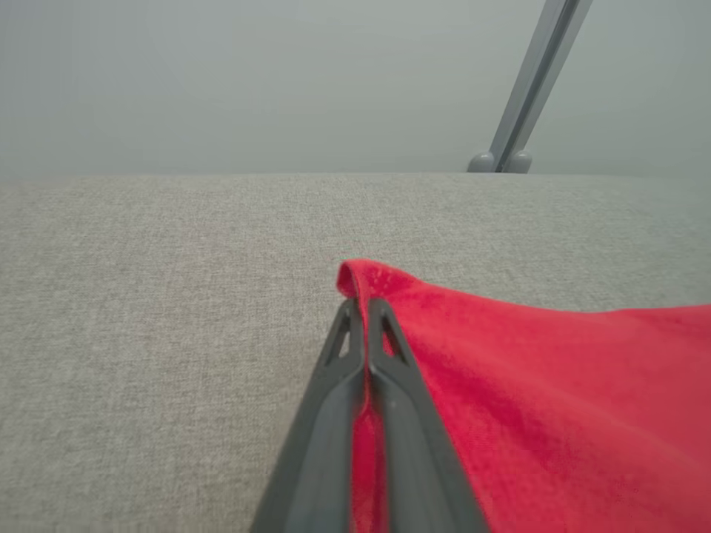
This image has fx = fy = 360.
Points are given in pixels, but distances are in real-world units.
Q: Straight-line distance, point [41, 445] to point [521, 62]?
A: approx 605 mm
Q: How far off is point [401, 386] from whoever took this picture?
A: Point [401, 386] sits about 74 mm away.
Q: point [521, 62] or point [281, 330] nearer to camera
A: Point [281, 330] is closer to the camera.
Q: How far does point [401, 386] sit from point [345, 394]?
A: approx 12 mm
